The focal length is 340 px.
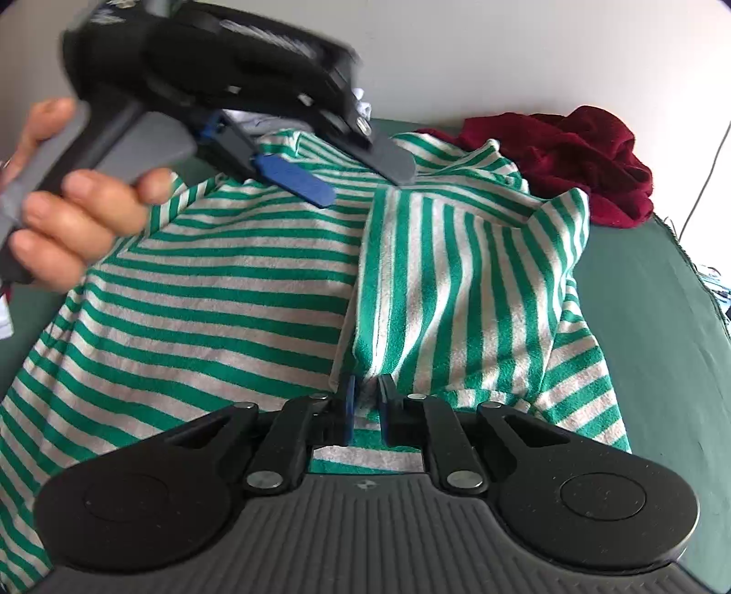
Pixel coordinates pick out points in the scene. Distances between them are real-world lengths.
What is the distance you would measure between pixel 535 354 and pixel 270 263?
177mm

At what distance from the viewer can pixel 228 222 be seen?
25.5 cm

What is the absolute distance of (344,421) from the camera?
95 millimetres

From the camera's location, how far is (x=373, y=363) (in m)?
0.16

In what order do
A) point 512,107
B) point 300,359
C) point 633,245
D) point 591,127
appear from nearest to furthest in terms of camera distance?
point 300,359, point 633,245, point 591,127, point 512,107

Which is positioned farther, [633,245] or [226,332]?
[633,245]

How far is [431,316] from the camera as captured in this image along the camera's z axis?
190 millimetres

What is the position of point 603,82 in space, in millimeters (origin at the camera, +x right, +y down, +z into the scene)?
(412, -373, 387)

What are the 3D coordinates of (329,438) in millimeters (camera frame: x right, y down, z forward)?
(-10, 41, 93)

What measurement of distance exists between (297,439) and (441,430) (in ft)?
0.11

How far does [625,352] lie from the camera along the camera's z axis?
0.20 m

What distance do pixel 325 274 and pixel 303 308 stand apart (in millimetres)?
27

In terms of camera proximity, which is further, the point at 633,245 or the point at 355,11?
the point at 355,11

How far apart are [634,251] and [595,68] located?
0.36m

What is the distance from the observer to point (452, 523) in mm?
46

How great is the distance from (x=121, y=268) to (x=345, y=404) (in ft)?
0.76

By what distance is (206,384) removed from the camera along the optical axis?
0.17 m

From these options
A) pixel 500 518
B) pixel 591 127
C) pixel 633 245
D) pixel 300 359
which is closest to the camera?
pixel 500 518

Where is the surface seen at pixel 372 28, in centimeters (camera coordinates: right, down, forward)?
(1.3, -43.9, 42.4)

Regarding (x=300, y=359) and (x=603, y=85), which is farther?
(x=603, y=85)

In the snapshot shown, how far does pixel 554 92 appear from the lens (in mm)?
433

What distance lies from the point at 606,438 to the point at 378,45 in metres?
0.59

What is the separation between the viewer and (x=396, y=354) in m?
0.17
